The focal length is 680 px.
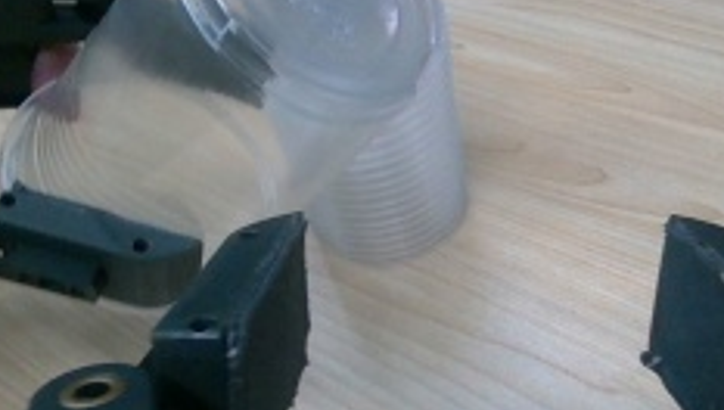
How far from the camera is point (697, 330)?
8.6cm

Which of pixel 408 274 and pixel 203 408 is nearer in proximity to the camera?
pixel 203 408

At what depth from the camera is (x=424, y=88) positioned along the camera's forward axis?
0.231 m

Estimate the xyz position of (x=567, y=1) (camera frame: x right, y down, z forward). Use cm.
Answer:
(12.3, -12.1, 39.9)

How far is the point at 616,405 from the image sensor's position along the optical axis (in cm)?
21.6

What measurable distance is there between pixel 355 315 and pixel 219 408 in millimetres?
197

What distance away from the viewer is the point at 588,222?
27.4 cm

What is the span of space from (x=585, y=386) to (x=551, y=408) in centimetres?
1.4

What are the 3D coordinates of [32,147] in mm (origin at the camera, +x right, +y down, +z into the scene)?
(-72, -12, 154)

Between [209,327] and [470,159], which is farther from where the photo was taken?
[470,159]

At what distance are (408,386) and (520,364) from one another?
0.041 meters

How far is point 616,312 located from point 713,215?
6.4 cm

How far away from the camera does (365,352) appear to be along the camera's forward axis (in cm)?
25.2

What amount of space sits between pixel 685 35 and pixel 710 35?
12mm

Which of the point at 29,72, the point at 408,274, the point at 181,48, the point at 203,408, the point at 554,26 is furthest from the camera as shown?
the point at 554,26

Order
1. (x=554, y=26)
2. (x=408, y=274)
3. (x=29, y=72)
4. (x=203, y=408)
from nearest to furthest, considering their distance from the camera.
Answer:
(x=203, y=408), (x=29, y=72), (x=408, y=274), (x=554, y=26)

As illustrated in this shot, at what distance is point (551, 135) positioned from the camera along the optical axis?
31.7 centimetres

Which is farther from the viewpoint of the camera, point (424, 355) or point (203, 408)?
point (424, 355)

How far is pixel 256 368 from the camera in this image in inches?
2.91

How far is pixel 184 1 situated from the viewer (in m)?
0.107

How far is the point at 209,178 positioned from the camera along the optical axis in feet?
0.429

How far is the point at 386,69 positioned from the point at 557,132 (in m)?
0.221

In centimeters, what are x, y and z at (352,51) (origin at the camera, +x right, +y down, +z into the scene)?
(-0.1, -2.5, 11.3)
